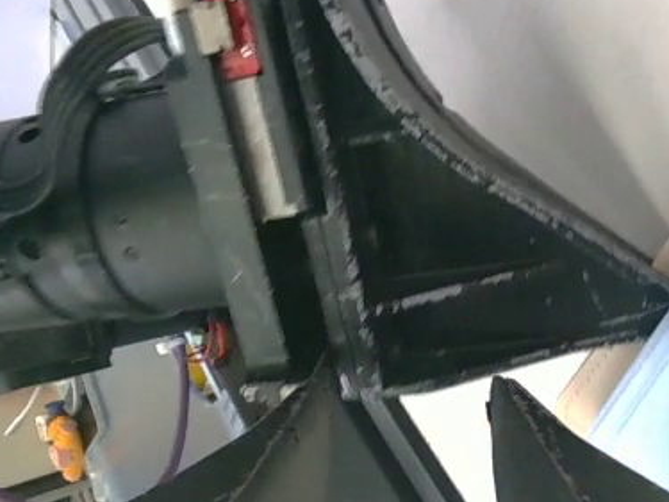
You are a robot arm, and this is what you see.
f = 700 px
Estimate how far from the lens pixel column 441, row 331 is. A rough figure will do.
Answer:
17 cm
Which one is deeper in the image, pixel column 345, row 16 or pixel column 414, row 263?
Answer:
pixel column 414, row 263
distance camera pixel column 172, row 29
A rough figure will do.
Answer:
14 cm
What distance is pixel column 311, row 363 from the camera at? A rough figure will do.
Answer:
16 cm
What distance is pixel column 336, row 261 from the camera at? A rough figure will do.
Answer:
15 cm
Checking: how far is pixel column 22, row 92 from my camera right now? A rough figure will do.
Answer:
66 cm
